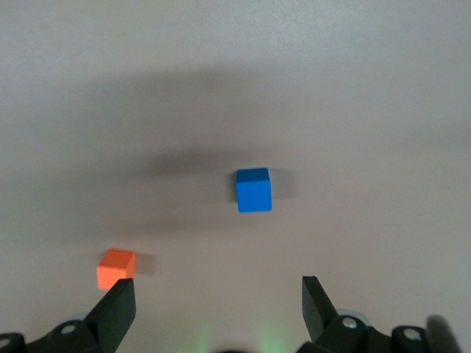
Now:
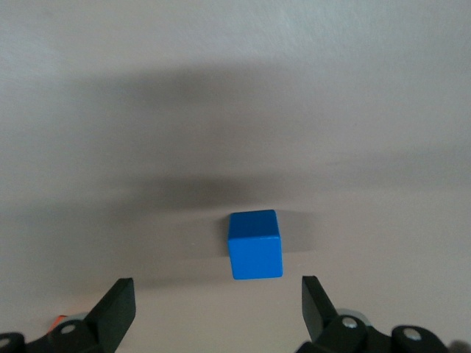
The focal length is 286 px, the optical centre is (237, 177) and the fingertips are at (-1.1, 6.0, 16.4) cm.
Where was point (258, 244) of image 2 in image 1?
[256, 186]
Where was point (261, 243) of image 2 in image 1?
[258, 185]
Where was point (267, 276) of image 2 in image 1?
[262, 209]
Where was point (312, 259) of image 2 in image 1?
[295, 204]
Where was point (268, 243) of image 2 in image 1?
[263, 185]
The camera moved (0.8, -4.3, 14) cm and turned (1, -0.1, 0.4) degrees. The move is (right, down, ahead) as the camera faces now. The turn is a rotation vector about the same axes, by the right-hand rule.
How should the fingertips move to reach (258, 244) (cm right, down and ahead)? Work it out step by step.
Match in image 1: (256, 186)
Lens distortion: small
Without the rotation = (256, 186) rotated by (-1, 0.1, -0.4) degrees = (257, 191)
Parallax in y = 191 - 244 = -53 px
Pixels from centre = 191 - 177 = 14 px
Depth = (focal length * move down - pixels from centre * move ahead) / parallax = (286 * (-4.3) - 14 * 14) / (-53) = (-1229.8 - 196) / (-53) = -1425.8 / (-53) = 26.9 cm
Right of the camera = (x - centre x) * depth / focal length = (258 - 237) * 26.9 / 286 = 2.0 cm
Down from the camera = (y - centre y) * depth / focal length = (244 - 177) * 26.9 / 286 = 6.3 cm
From the fingertips = (right, down, depth) - fingertips = (2.0, 6.3, 26.9) - (-1.1, 6.0, 16.4) = (3.1, 0.3, 10.5) cm
Between the fingers? no
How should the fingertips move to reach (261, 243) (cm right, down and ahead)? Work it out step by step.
Match in image 1: (258, 185)
Lens distortion: small
Without the rotation = (258, 185) rotated by (-1, 0.1, -0.4) degrees = (259, 190)
Parallax in y = 190 - 243 = -53 px
Pixels from centre = 190 - 177 = 13 px
Depth = (focal length * move down - pixels from centre * move ahead) / parallax = (286 * (-4.3) - 13 * 14) / (-53) = (-1229.8 - 182) / (-53) = -1411.8 / (-53) = 26.6 cm
Right of the camera = (x - centre x) * depth / focal length = (261 - 237) * 26.6 / 286 = 2.2 cm
Down from the camera = (y - centre y) * depth / focal length = (243 - 177) * 26.6 / 286 = 6.1 cm
From the fingertips = (right, down, depth) - fingertips = (2.2, 6.1, 26.6) - (-1.1, 6.0, 16.4) = (3.3, 0.1, 10.2) cm
Between the fingers? no
